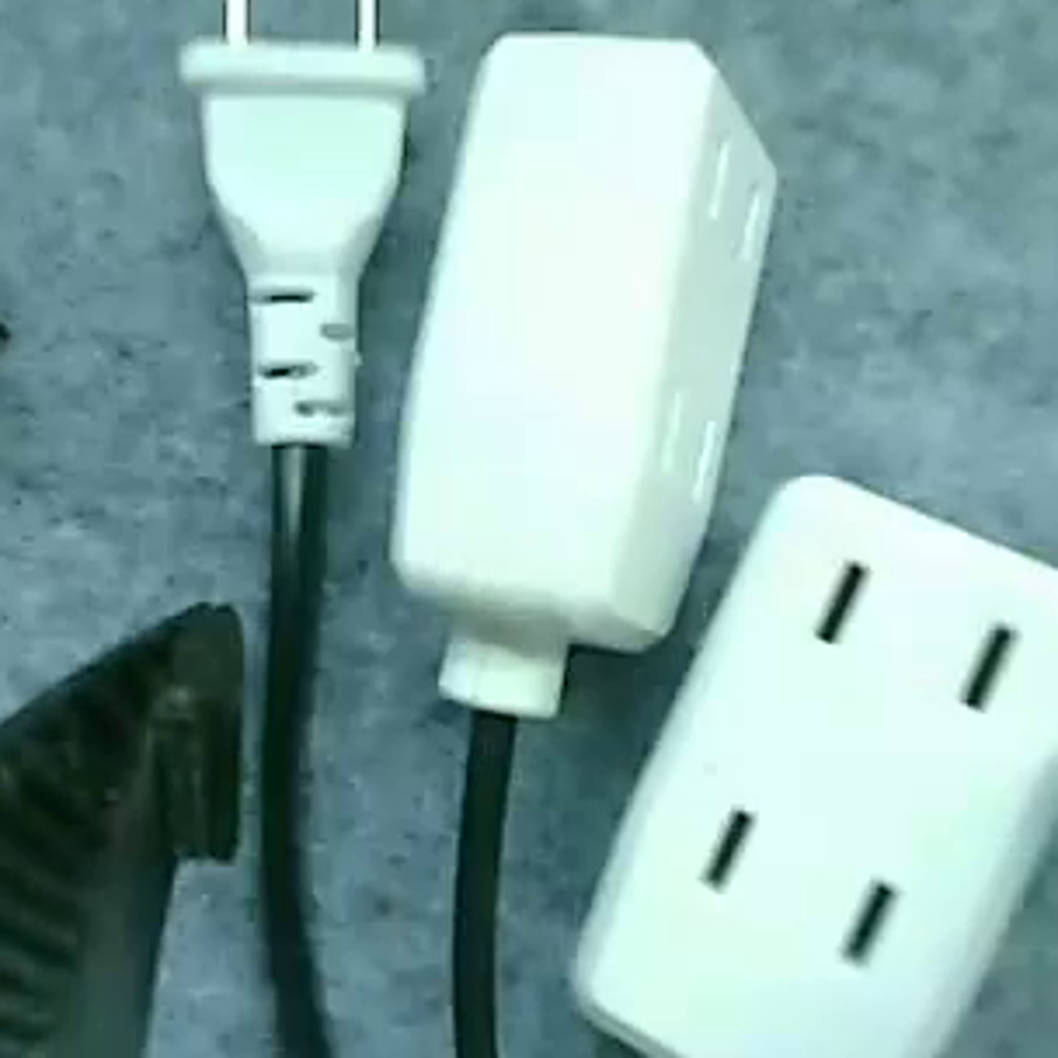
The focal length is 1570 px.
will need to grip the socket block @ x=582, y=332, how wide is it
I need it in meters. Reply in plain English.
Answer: Probably around 0.028 m.
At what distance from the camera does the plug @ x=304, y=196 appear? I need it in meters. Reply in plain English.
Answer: It's about 0.152 m away.
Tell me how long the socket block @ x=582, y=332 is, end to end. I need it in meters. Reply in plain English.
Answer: Probably 0.058 m.
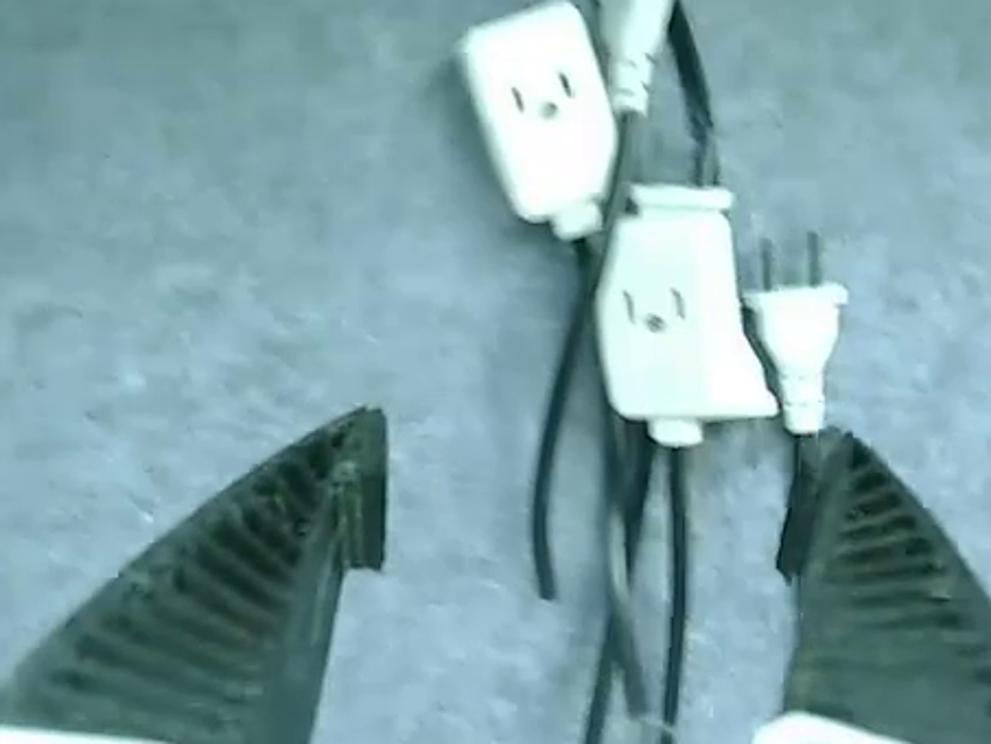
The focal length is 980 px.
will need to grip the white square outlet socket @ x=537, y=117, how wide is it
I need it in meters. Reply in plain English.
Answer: Probably around 0.031 m.
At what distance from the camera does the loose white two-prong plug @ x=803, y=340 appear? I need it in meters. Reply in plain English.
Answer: It's about 0.247 m away.
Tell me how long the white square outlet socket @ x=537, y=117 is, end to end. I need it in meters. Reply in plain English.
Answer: Probably 0.056 m.
